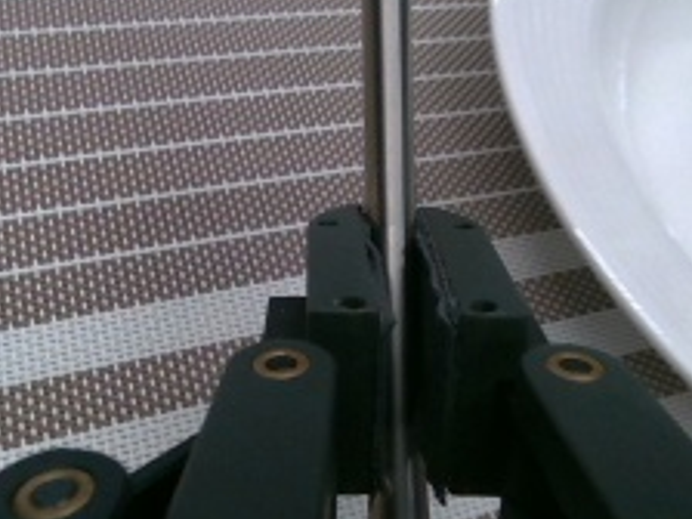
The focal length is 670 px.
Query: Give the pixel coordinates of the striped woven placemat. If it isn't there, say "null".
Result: column 122, row 137
